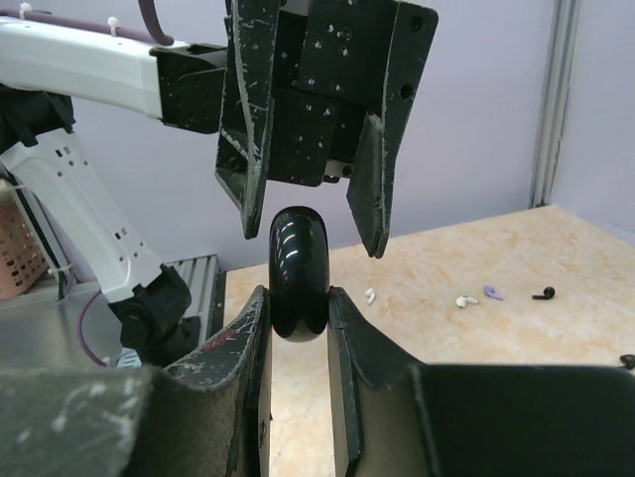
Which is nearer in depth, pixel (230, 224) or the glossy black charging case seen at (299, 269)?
The glossy black charging case seen at (299, 269).
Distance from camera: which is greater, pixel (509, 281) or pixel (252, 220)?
Pixel (509, 281).
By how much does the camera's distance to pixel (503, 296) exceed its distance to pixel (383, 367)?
51.1 cm.
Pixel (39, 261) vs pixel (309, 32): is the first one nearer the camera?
No.
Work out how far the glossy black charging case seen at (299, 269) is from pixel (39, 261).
91.1 cm.
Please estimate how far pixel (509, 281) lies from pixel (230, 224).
52.8 cm.
